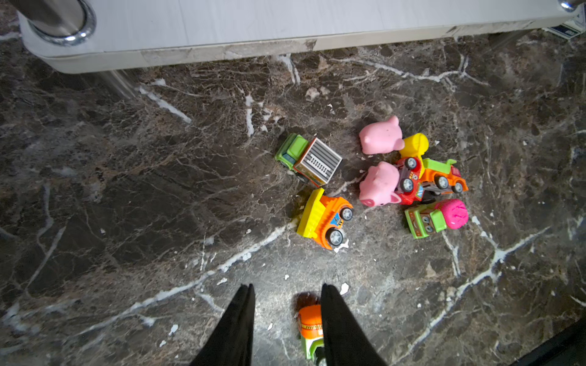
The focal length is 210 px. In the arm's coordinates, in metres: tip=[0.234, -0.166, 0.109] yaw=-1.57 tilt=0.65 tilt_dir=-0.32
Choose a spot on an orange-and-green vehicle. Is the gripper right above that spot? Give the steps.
Orange-and-green vehicle: pixel (309, 326)
Spot straight below the gripper: (263, 251)
Gap right in the picture ≈ 0.036 m
Gap up in the picture ≈ -0.053 m
Picture right, in the arm's axes = (cos(yaw), sin(yaw)) = (cos(-1.57), sin(-1.57)) = (0.001, -1.000)
Picture up, in the arm's axes = (-sin(yaw), cos(yaw)) = (1.000, 0.001)
Move = gap right × picture right + gap up × picture up = 0.036 × (0.001, -1.000) + (-0.053) × (1.000, 0.001) = (-0.053, -0.036) m
Goal = tip + move = (0.234, -0.166) + (-0.053, -0.036) = (0.181, -0.202) m
Distance to move = √((-0.053)² + (-0.036)²) = 0.064 m
Lined up (within 0.02 m)? 0.064 ≥ 0.02, so no
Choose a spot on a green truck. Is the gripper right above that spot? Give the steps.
Green truck: pixel (309, 158)
Spot straight below the gripper: (263, 251)
Gap right in the picture ≈ 0.032 m
Gap up in the picture ≈ 0.075 m
Picture right, in the arm's axes = (cos(yaw), sin(yaw)) = (cos(-1.57), sin(-1.57)) = (0.001, -1.000)
Picture up, in the arm's axes = (-sin(yaw), cos(yaw)) = (1.000, 0.001)
Move = gap right × picture right + gap up × picture up = 0.032 × (0.001, -1.000) + 0.075 × (1.000, 0.001) = (0.075, -0.032) m
Goal = tip + move = (0.234, -0.166) + (0.075, -0.032) = (0.309, -0.198) m
Distance to move = √(0.075² + (-0.032)²) = 0.082 m
Lined up (within 0.02 m)? 0.082 ≥ 0.02, so no
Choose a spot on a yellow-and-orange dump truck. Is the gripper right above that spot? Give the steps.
Yellow-and-orange dump truck: pixel (323, 219)
Spot straight below the gripper: (263, 251)
Gap right in the picture ≈ 0.049 m
Gap up in the picture ≈ 0.028 m
Picture right, in the arm's axes = (cos(yaw), sin(yaw)) = (cos(-1.57), sin(-1.57)) = (0.001, -1.000)
Picture up, in the arm's axes = (-sin(yaw), cos(yaw)) = (1.000, 0.001)
Move = gap right × picture right + gap up × picture up = 0.049 × (0.001, -1.000) + 0.028 × (1.000, 0.001) = (0.028, -0.049) m
Goal = tip + move = (0.234, -0.166) + (0.028, -0.049) = (0.262, -0.215) m
Distance to move = √(0.028² + (-0.049)²) = 0.056 m
Lined up (within 0.02 m)? 0.056 ≥ 0.02, so no
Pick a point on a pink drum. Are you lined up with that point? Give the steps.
Pink drum: pixel (455, 214)
Spot straight below the gripper: (263, 251)
Gap right in the picture ≈ 0.183 m
Gap up in the picture ≈ 0.031 m
Picture right, in the arm's axes = (cos(yaw), sin(yaw)) = (cos(-1.57), sin(-1.57)) = (0.001, -1.000)
Picture up, in the arm's axes = (-sin(yaw), cos(yaw)) = (1.000, 0.001)
Move = gap right × picture right + gap up × picture up = 0.183 × (0.001, -1.000) + 0.031 × (1.000, 0.001) = (0.031, -0.183) m
Goal = tip + move = (0.234, -0.166) + (0.031, -0.183) = (0.265, -0.349) m
Distance to move = √(0.031² + (-0.183)²) = 0.186 m
Lined up (within 0.02 m)? 0.186 ≥ 0.02, so no
